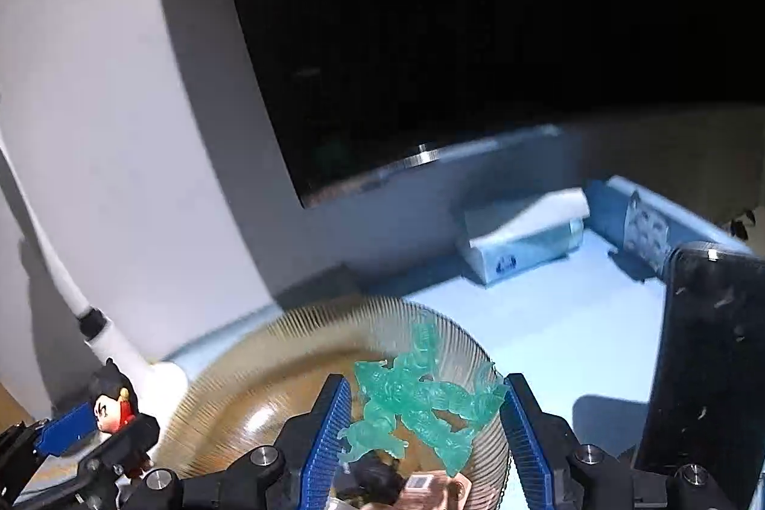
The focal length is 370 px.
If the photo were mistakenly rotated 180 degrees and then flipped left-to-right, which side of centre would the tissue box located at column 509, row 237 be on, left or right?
right

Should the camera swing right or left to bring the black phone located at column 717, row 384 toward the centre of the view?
right

